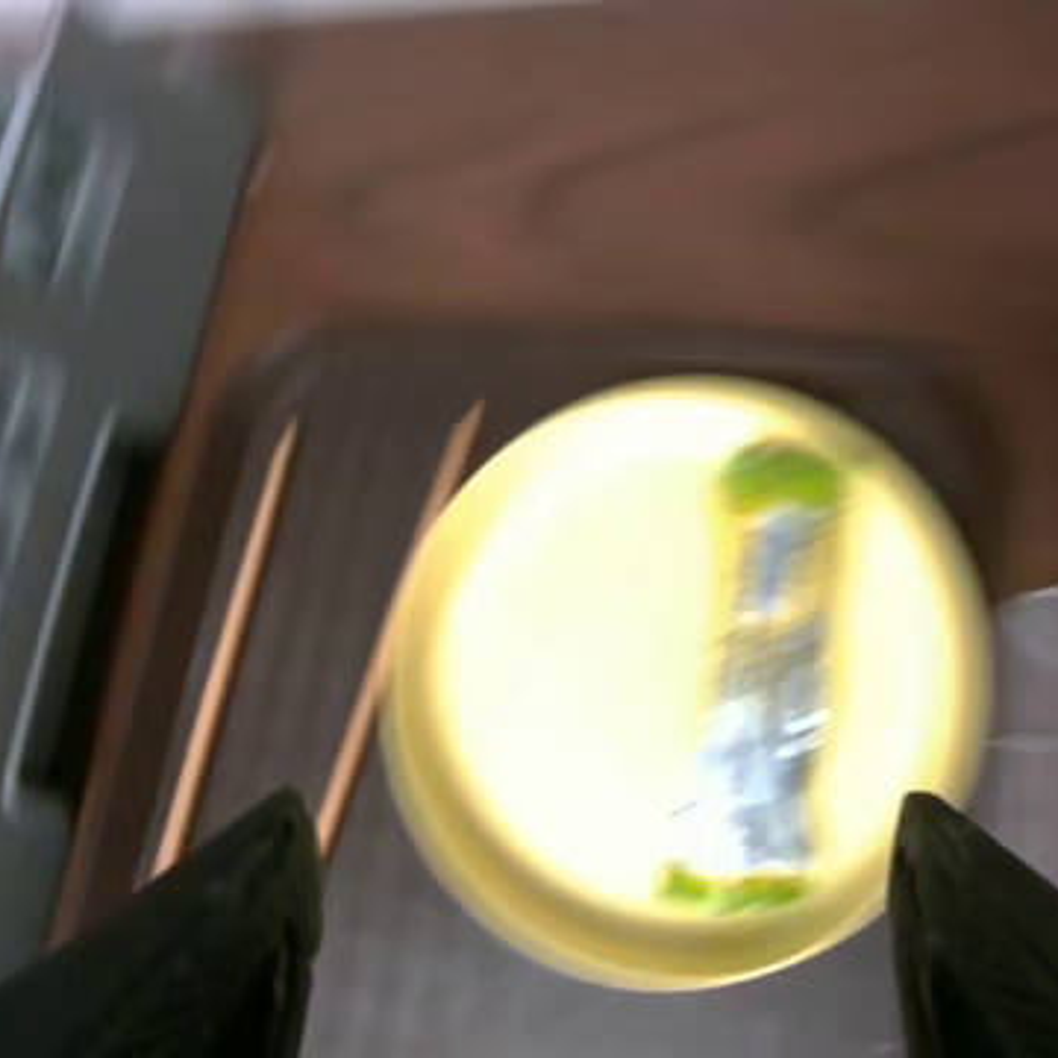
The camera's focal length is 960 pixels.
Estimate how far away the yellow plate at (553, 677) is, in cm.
30.8
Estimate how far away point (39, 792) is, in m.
0.36
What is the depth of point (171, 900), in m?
0.07
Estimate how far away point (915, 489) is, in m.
0.31
